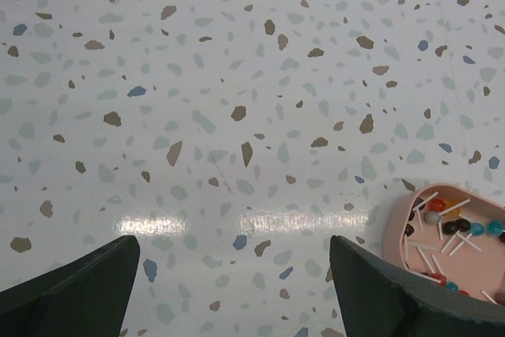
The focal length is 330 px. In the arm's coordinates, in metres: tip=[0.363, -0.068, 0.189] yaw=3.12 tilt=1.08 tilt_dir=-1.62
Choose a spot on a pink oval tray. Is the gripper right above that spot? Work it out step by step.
Pink oval tray: at (477, 270)
Where the gripper would land: (231, 256)
Offset right in the picture ~ 0.248 m
Offset up in the picture ~ -0.016 m
Picture right, in the arm's axes = (cos(yaw), sin(yaw)) = (cos(3.12), sin(3.12)) = (-1.000, 0.022)
Picture up, in the arm's axes = (-sin(yaw), cos(yaw)) = (-0.022, -1.000)
Move = offset right * picture right + offset up * picture up = 0.248 * (-1.000, 0.022) + (-0.016) * (-0.022, -1.000) = (-0.248, 0.021) m
Goal = tip + move = (0.363, -0.068) + (-0.248, 0.021) = (0.115, -0.047) m
Length of the move = sqrt((-0.248)**2 + 0.021**2) = 0.249 m
Lined up (within 0.02 m)? 0.249 >= 0.02, so no
